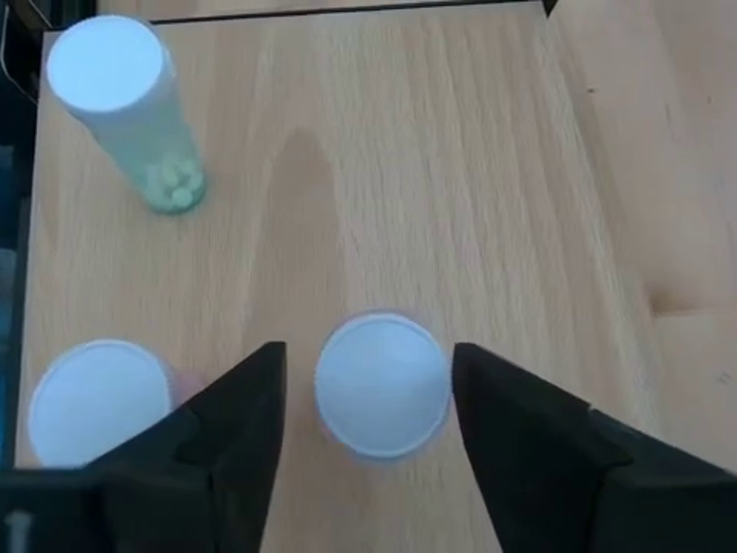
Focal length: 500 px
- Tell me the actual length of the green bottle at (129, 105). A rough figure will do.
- 6 cm
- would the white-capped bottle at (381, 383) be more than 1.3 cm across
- yep
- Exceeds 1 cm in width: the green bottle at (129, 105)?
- yep
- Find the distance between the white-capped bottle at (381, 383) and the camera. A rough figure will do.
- 9 cm
